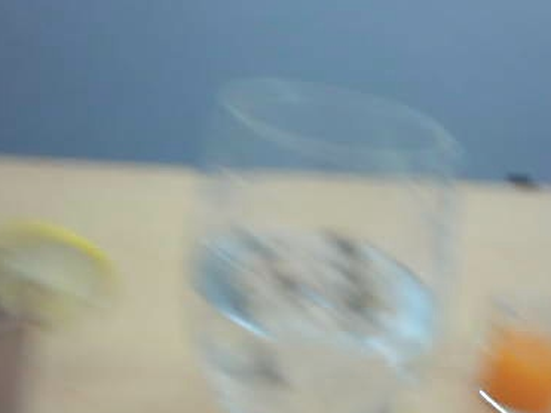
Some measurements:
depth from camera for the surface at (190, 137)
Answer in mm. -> Looks like 1950mm.
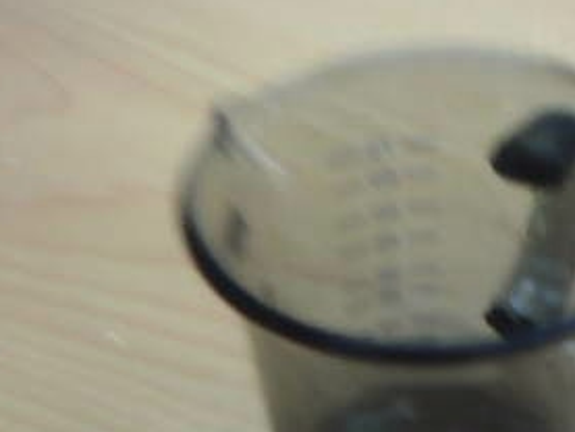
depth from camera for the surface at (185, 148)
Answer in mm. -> Looks like 231mm.
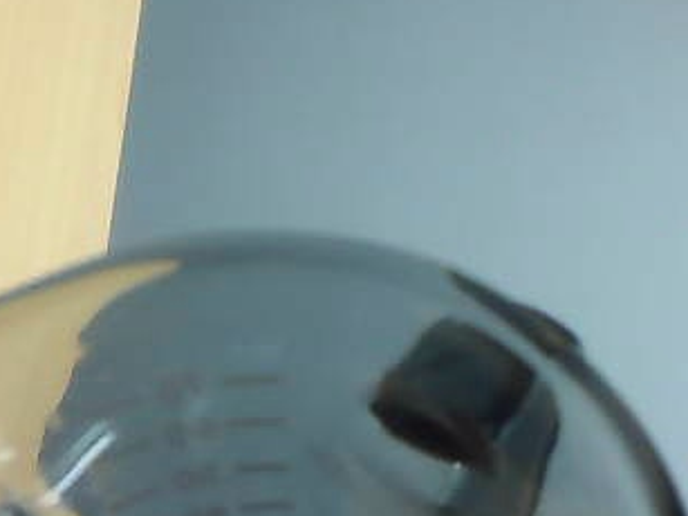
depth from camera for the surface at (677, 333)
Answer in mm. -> Looks like 1534mm.
